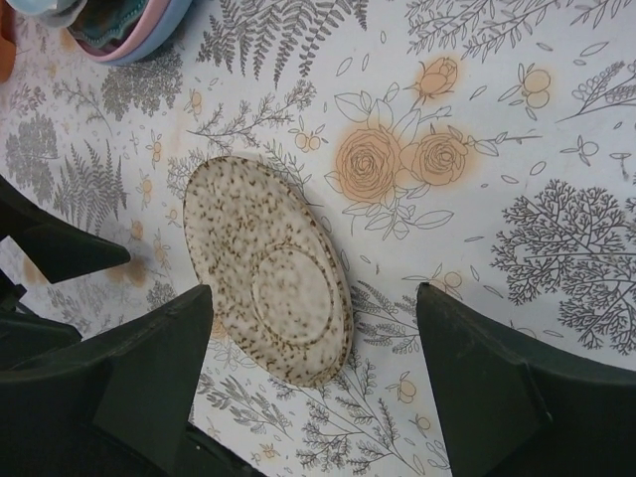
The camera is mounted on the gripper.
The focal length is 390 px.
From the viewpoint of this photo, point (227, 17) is 267 mm away.
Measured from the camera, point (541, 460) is 69 mm away.
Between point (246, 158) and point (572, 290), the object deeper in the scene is point (246, 158).
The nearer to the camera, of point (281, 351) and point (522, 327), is point (522, 327).
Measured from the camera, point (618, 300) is 160 mm away.
